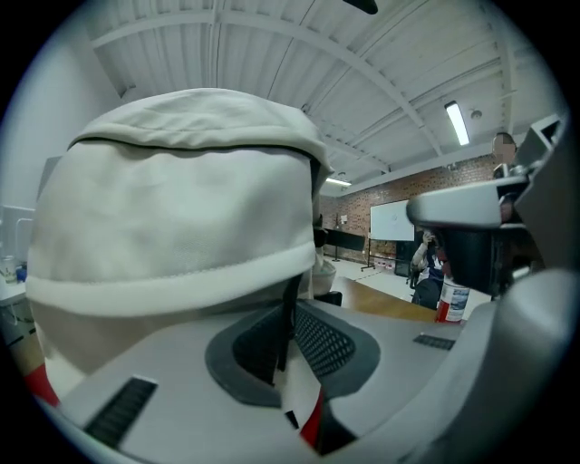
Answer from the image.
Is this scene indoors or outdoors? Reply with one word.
Indoors
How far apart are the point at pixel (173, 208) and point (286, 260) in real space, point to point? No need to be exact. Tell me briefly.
~0.1 m
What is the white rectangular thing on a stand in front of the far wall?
A whiteboard
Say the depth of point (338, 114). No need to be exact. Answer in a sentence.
That's 1.9 m.
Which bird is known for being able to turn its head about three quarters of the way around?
An owl
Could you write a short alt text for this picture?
A fisheye view past grey gripper parts shows a large cream fabric-covered object in a room with a white ceiling and a brick wall.
